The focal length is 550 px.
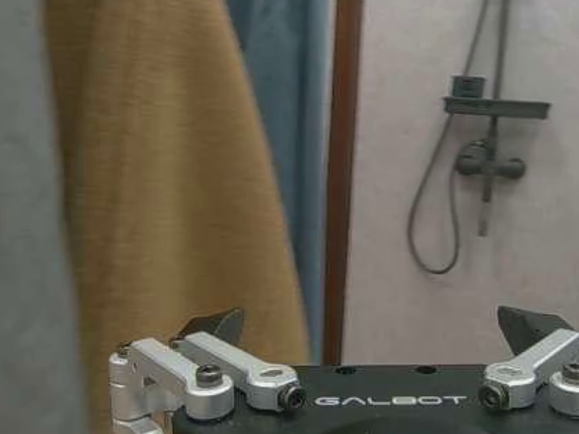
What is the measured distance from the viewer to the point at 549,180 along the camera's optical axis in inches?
58.69

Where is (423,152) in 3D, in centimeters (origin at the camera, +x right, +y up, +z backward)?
(40.3, 19.4, -161.0)

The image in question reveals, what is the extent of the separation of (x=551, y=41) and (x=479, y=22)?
0.206 m

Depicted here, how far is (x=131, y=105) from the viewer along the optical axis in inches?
11.69

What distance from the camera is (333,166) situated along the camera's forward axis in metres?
0.897

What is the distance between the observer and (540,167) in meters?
1.494

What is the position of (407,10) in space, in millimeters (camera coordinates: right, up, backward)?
(347, 612, -1571)

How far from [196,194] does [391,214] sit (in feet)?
4.578

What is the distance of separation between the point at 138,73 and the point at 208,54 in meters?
0.044

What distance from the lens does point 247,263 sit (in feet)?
1.139

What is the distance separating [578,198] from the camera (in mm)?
1468

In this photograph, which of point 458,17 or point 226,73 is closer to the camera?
point 226,73

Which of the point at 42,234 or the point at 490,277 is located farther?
the point at 490,277

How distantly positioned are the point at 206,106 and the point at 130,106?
4.5 centimetres

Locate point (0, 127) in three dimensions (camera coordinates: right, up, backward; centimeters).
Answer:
(-11.7, 3.7, -23.4)

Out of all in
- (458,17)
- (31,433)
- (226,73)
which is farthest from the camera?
(458,17)

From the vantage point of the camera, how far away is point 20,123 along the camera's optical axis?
9.24 inches

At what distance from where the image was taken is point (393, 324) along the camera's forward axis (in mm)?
1719

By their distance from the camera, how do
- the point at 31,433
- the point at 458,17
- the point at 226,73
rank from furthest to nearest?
1. the point at 458,17
2. the point at 226,73
3. the point at 31,433

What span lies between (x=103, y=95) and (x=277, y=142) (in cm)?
19.1

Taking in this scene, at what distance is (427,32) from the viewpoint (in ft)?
5.110

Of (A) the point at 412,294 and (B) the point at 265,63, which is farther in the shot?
(A) the point at 412,294

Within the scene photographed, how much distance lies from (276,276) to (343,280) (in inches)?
23.53
